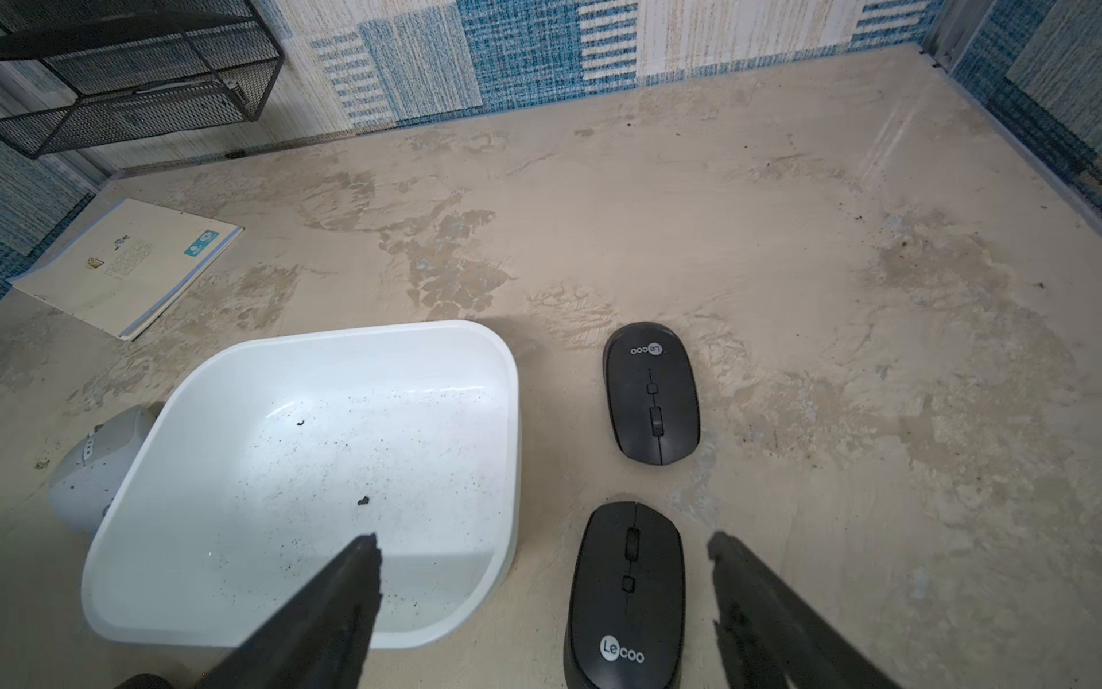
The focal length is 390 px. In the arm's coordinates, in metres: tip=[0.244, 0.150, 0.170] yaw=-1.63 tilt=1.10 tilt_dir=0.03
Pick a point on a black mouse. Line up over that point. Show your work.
Black mouse: at (627, 595)
Where the gripper would land: (589, 604)
Error right in the picture ≈ 0.020 m
Error up in the picture ≈ 0.003 m
Picture right, in the arm's axes = (cos(yaw), sin(yaw)) = (cos(-1.63), sin(-1.63)) = (-0.059, -0.998)
Picture up, in the arm's axes = (-sin(yaw), cos(yaw)) = (0.998, -0.059)
Move = error right × picture right + error up × picture up = 0.020 × (-0.059, -0.998) + 0.003 × (0.998, -0.059) = (0.002, -0.020) m
Goal = tip + move = (0.244, 0.150) + (0.002, -0.020) = (0.246, 0.130) m
Length of the move = √(0.002² + (-0.020)²) = 0.02010 m
Lined up already (within 0.02 m)? 0.02010 ≥ 0.02, so no
